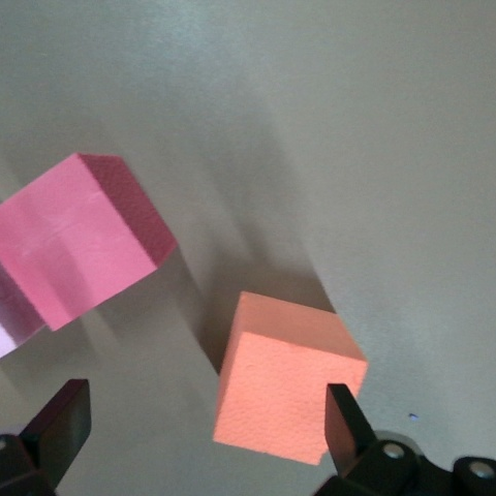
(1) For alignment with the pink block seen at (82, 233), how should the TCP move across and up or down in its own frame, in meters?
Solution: It's 0.056 m left and 0.070 m up in the gripper's frame.
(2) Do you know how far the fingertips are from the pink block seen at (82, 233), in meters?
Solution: Estimated at 0.091 m.
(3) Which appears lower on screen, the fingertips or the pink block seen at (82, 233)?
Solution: The fingertips are lower in the photo.
